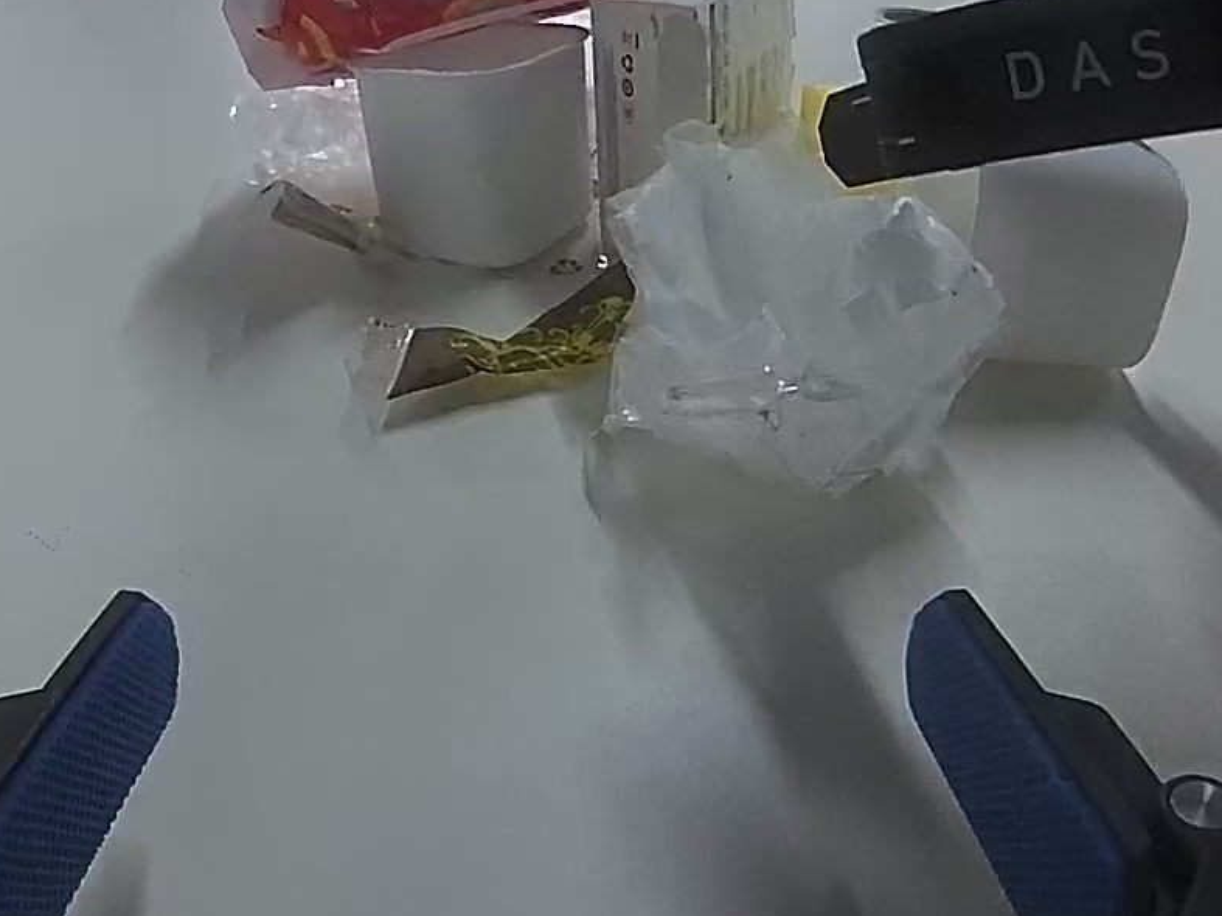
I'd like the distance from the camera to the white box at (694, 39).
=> About 24.5 centimetres from the camera.
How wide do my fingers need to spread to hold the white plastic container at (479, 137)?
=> About 6.6 centimetres.
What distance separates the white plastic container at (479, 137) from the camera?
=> I'd estimate 25.8 centimetres.
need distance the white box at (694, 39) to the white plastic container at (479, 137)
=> About 6.5 centimetres.
